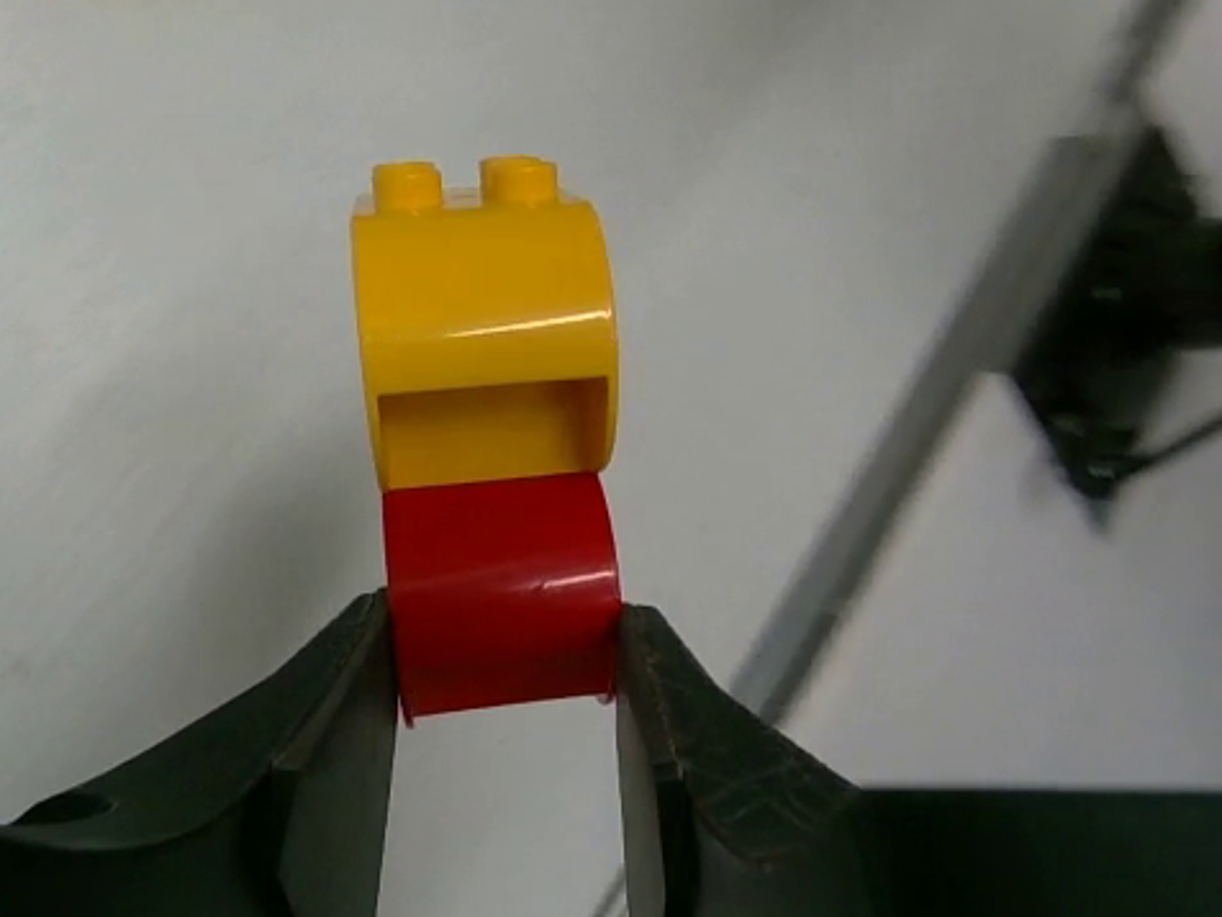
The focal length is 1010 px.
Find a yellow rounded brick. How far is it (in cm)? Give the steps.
Pixel: (481, 286)
Endpoints: (360, 329), (613, 306)
Span in pixels = √((613 − 360)² + (329 − 306)²) = 254 px
Actual span ≈ 3.1 cm
Distance from the camera = focal length × actual span / span in pixels = 1010 × 3.1 / 254 = 12.3 cm
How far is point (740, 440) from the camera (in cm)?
38.4
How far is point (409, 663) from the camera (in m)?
0.138
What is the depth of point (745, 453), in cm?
38.5
